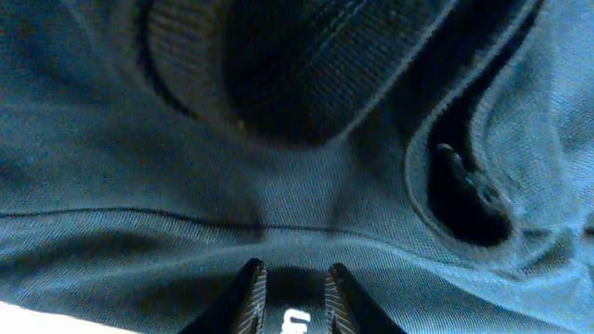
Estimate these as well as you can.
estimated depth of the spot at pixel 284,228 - 10.0 centimeters.
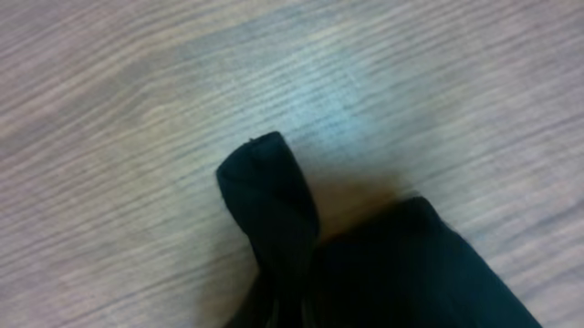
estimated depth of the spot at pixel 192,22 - 11.4 centimeters.
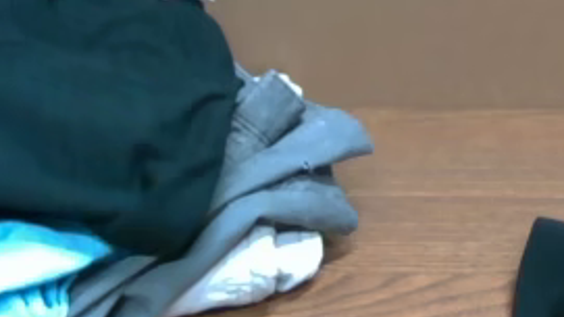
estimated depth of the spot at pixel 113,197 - 32.4 centimeters.
